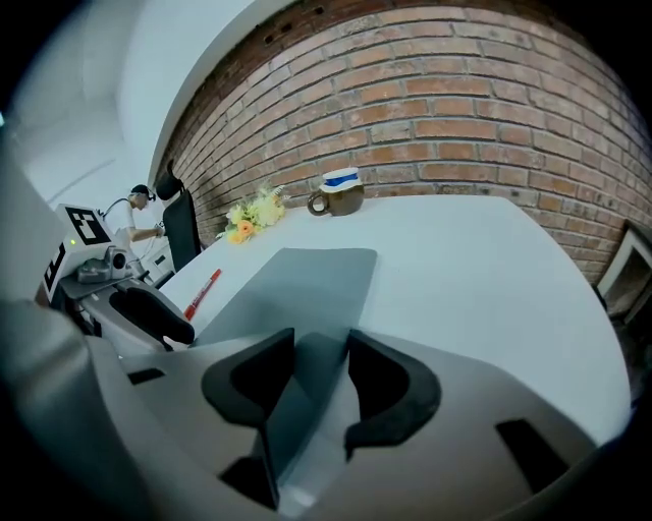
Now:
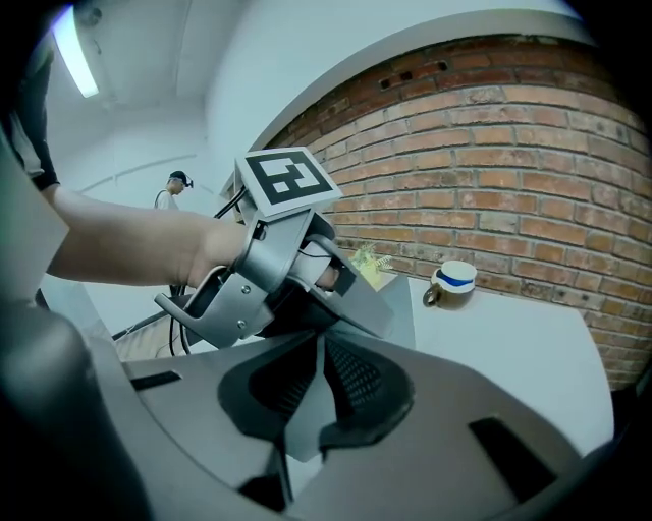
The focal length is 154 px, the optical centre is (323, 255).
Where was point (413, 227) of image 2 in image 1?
[313, 160]
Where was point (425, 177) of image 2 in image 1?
[312, 110]
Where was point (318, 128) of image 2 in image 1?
[217, 95]
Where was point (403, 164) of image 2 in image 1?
[291, 104]
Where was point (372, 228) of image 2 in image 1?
[280, 173]
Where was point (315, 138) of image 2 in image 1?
[216, 105]
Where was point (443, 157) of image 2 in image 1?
[324, 87]
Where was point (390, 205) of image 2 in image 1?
[289, 145]
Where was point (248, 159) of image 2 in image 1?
moved
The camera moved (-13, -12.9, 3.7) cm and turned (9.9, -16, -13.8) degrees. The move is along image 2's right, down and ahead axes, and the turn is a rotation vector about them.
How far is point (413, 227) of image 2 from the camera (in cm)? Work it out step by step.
In image 1: (313, 160)
Lens distortion: too large to triangulate
Estimated depth: about 47.8 cm
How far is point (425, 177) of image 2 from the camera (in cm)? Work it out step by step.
In image 1: (312, 110)
Lens distortion: too large to triangulate
Estimated depth: about 39.2 cm
